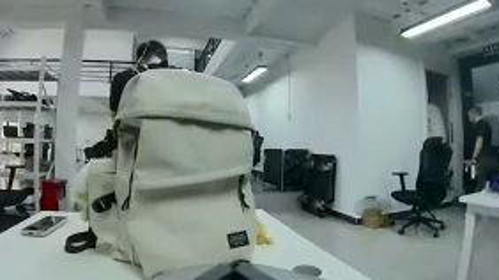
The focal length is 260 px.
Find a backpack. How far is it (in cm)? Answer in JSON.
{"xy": [181, 172], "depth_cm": 47.6}
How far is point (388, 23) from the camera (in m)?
3.47
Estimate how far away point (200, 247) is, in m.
0.46
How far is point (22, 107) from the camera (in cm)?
250.2
